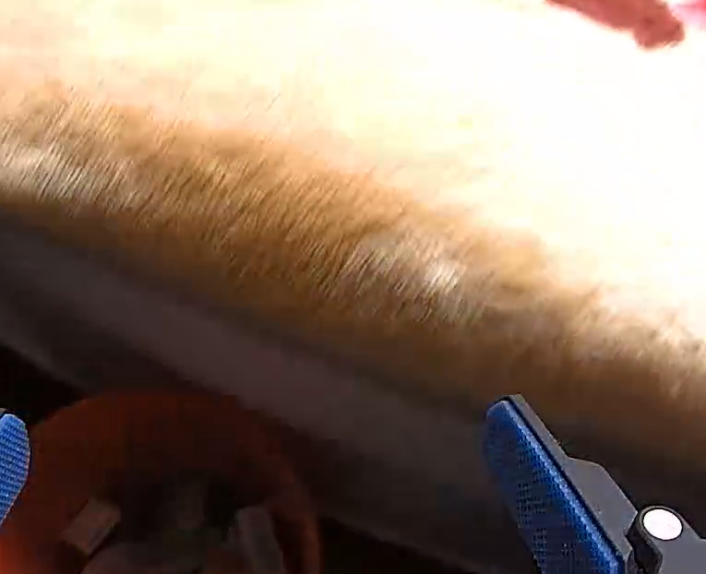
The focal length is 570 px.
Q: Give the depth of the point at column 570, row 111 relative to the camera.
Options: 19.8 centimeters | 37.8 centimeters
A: 19.8 centimeters
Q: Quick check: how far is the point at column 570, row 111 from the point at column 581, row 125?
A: 0.9 centimeters
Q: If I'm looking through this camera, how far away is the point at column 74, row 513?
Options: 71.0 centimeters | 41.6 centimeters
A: 41.6 centimeters
